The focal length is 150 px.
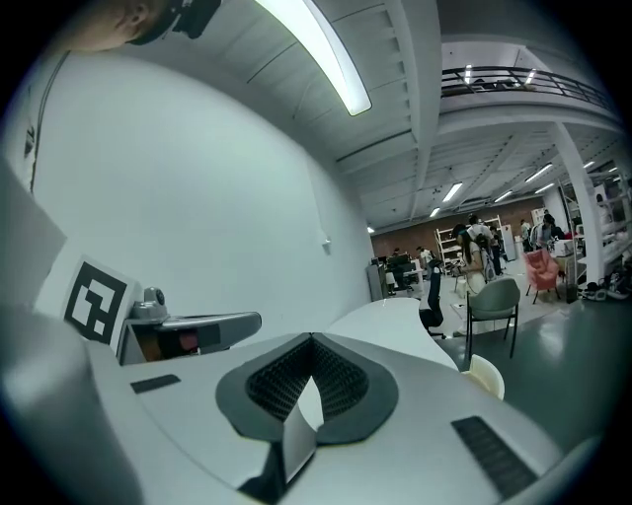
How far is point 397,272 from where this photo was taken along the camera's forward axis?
3652mm

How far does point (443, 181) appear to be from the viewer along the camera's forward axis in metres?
2.807

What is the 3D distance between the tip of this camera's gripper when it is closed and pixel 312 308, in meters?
0.738

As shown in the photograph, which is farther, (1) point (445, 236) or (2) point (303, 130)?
(1) point (445, 236)

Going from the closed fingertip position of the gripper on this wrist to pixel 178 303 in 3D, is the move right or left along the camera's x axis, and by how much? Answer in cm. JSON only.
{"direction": "left", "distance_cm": 35.4}

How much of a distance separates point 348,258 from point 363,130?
5.032ft

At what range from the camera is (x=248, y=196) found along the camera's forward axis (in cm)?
58.5

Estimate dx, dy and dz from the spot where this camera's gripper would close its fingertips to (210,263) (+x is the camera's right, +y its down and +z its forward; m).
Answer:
(-0.311, -0.040, 0.310)

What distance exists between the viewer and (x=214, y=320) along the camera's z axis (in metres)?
0.123

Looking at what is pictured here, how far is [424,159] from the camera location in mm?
1740

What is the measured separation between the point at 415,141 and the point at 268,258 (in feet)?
7.422

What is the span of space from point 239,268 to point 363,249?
1.882 m

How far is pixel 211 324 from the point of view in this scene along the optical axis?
0.389 ft

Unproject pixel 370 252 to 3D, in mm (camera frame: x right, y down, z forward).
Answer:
(991, -115, 2474)

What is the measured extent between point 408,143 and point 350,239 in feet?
4.992

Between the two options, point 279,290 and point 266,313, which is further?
point 279,290

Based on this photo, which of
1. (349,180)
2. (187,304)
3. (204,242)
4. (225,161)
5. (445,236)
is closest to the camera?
(187,304)

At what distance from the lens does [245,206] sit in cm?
56.6

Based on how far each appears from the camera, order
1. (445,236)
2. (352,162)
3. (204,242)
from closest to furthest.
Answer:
(204,242) → (352,162) → (445,236)

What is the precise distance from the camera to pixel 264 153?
2.324 ft

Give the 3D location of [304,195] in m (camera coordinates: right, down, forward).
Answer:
(-0.057, -0.438, 0.979)

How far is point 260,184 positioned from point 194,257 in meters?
0.459

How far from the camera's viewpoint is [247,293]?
50.7cm

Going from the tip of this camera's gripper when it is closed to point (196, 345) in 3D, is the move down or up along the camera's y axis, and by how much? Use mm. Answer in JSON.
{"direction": "down", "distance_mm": 22}

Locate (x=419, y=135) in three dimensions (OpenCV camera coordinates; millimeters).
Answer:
(1226, -1436, 1219)

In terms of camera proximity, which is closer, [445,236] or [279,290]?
[279,290]

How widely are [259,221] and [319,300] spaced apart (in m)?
0.559
